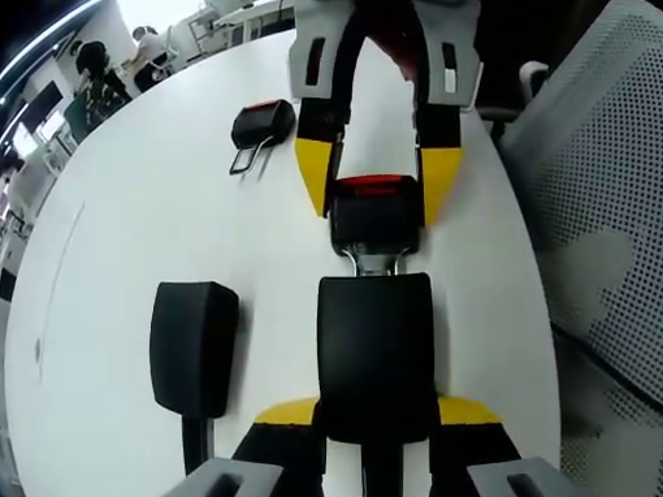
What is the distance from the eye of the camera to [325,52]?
0.117 m

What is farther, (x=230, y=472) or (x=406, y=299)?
(x=406, y=299)

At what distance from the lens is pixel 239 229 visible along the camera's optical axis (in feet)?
0.598

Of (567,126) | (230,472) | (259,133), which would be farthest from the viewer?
(259,133)

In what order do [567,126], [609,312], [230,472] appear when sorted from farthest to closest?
1. [567,126]
2. [609,312]
3. [230,472]

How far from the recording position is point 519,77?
1.453 feet

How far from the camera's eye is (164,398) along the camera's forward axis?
0.114 m

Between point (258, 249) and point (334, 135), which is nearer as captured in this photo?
point (334, 135)

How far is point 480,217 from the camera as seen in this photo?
150 millimetres

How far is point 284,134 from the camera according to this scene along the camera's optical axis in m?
0.218

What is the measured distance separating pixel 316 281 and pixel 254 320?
4.2 centimetres

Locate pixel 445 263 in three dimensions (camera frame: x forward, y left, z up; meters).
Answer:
(0.141, -0.062, -0.008)

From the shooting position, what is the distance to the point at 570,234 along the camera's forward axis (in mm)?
125

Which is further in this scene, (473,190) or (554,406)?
(473,190)

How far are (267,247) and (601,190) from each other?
209 mm

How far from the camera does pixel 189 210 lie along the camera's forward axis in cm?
20.6

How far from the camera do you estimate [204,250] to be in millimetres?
181

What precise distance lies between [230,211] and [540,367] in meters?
0.221

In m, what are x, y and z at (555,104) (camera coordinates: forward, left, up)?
(0.122, -0.147, 0.104)

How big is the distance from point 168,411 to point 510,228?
0.808ft

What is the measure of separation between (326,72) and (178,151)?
0.716 feet

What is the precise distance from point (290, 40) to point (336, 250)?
1.463ft

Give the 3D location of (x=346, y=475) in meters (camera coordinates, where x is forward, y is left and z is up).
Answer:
(0.100, -0.002, -0.109)
